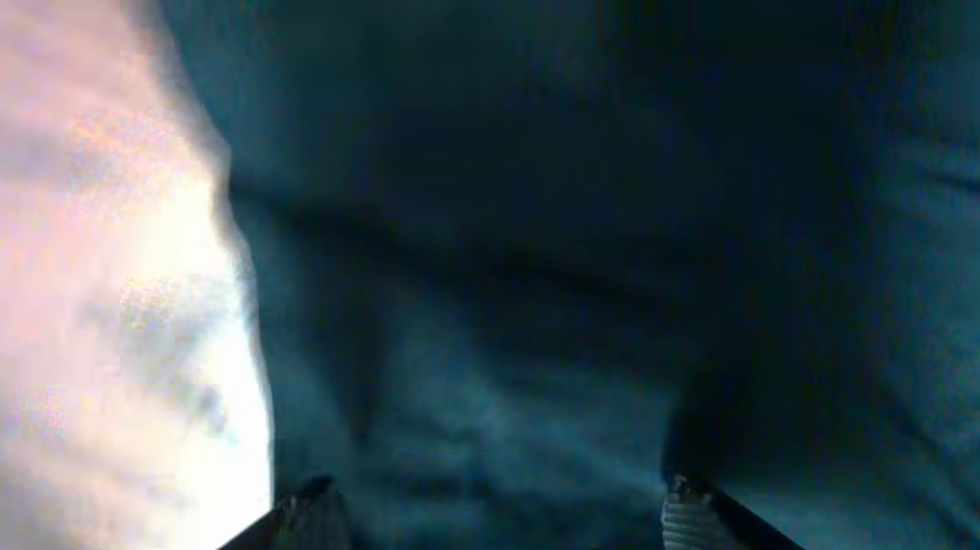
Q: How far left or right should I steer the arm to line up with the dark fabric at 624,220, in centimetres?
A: right: 2.1 cm
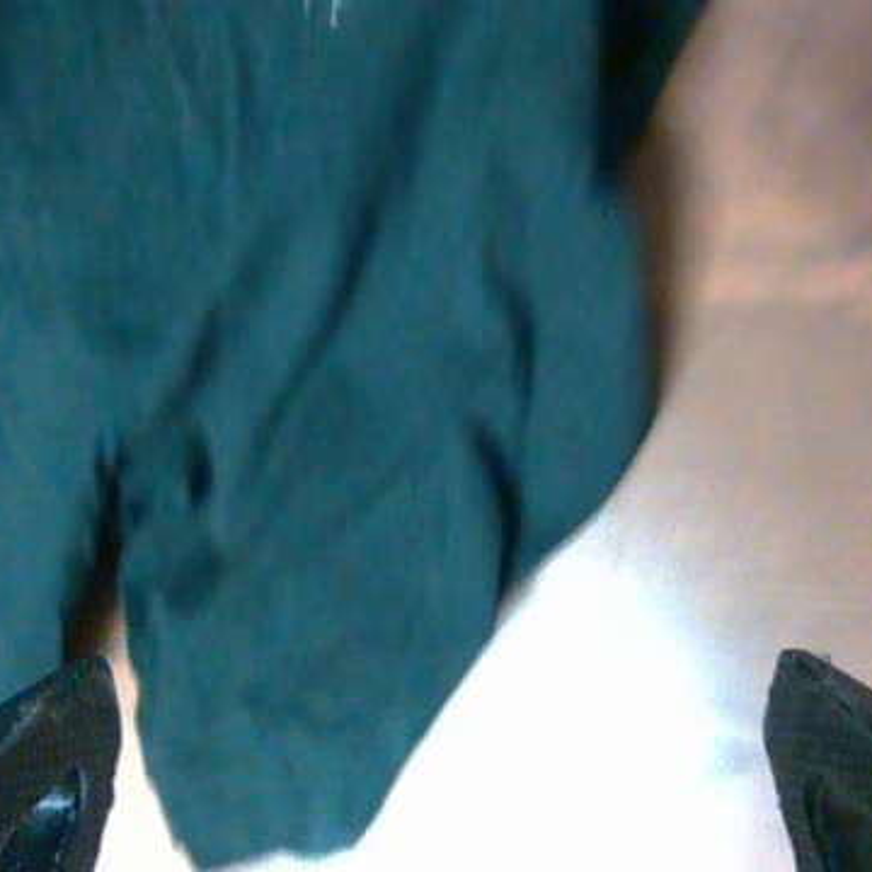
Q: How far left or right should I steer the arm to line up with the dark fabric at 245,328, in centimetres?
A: left: 9.2 cm
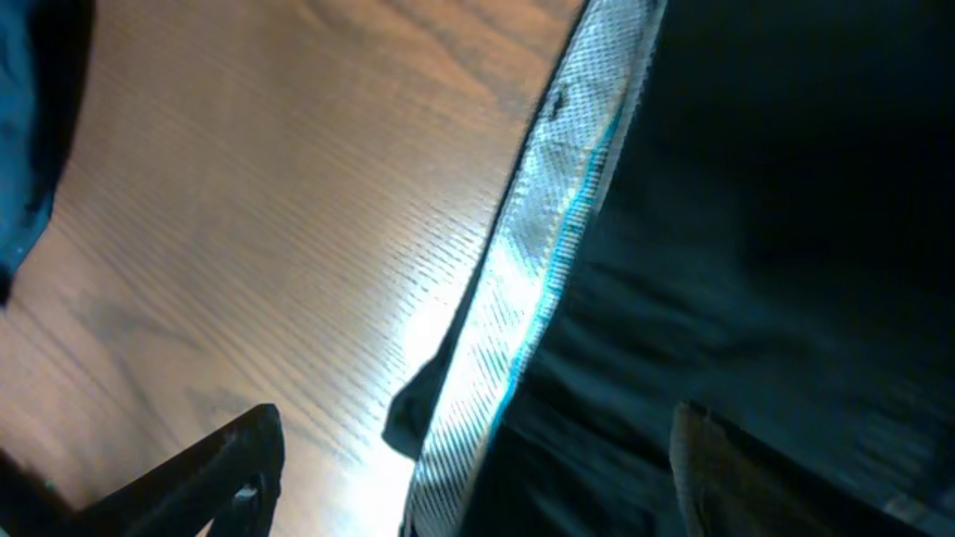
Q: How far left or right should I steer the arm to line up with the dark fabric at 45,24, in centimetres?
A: left: 21.8 cm
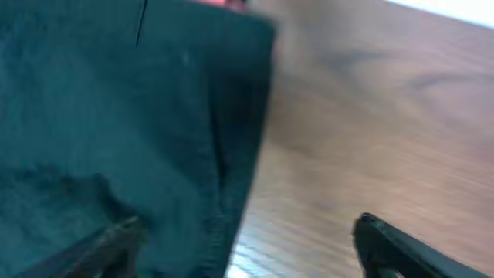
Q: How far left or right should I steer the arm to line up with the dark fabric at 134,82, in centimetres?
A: left: 9.1 cm
